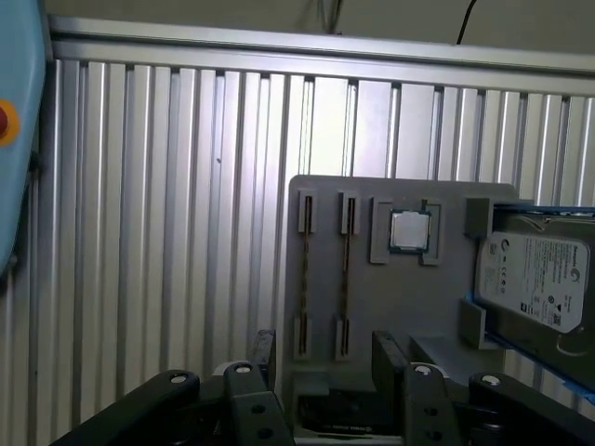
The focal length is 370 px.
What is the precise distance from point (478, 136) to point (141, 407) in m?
0.342

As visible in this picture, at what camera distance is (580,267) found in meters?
0.217

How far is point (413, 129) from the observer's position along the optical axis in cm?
33.1

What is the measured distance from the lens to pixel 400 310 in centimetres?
33.3

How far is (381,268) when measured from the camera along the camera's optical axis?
0.330 meters

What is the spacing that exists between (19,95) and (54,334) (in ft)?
0.679

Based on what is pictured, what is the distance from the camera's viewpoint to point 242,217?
1.086ft

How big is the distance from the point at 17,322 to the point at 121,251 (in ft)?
0.380

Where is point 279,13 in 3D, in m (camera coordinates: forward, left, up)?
(0.332, 0.017, 0.194)

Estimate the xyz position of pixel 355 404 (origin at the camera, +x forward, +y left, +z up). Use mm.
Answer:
(292, -46, -142)

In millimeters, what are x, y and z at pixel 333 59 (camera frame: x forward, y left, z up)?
(327, -31, 150)

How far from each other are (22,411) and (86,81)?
12.08 inches

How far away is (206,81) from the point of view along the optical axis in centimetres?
32.4

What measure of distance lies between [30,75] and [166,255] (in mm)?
175

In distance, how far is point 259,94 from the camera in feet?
1.071

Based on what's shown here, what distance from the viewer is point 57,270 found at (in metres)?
0.329

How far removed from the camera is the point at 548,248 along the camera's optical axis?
9.58 inches
